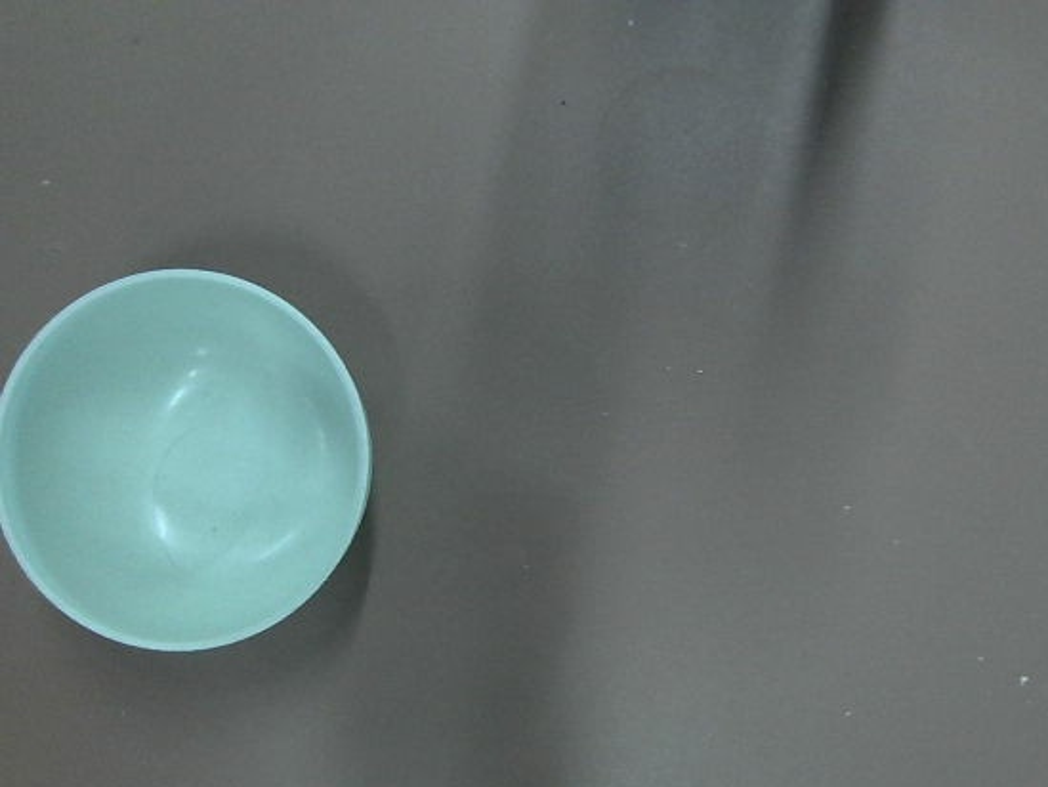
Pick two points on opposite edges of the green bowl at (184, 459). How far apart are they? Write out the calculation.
Physical span ≈ 13.6 cm
Edge pixels: (186, 270), (186, 652)
Span in the image = 652 - 270 = 382 px
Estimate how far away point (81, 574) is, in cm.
32.7
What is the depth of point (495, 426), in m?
0.37
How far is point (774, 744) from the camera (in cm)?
36.1
